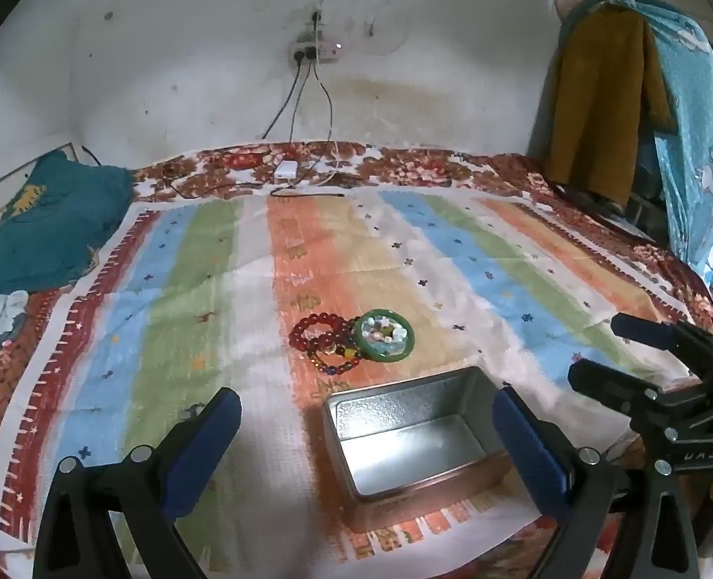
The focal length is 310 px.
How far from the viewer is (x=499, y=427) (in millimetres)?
96

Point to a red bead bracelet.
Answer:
(317,328)

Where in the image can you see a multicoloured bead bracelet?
(332, 361)

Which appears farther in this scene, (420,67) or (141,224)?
(420,67)

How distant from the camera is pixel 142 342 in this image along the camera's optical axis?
1.063 ft

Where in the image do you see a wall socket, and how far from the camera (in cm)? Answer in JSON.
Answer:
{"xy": [314, 49], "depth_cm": 82.6}

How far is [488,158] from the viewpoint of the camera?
119.0 cm

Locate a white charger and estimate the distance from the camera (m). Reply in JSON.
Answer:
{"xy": [286, 169], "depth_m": 0.937}

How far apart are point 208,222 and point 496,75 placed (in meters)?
1.333

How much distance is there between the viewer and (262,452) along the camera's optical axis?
23.3cm

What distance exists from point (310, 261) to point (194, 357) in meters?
0.258

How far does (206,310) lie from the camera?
39.1 centimetres

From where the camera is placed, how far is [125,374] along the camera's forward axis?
0.909 ft

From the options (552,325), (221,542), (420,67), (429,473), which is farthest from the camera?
(420,67)

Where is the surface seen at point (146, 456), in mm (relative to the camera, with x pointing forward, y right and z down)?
(61, -59, 45)

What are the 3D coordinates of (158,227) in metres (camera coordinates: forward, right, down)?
(0.603, -0.462, -0.150)

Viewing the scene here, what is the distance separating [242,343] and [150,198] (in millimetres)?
688

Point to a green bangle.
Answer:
[384, 343]

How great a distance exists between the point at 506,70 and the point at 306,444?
1581 mm

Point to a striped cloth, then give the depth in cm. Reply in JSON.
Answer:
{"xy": [186, 295], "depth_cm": 40.1}

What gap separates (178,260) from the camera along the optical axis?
0.492 m

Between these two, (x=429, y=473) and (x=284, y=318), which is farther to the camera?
(x=284, y=318)

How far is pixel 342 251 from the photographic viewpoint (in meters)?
0.549
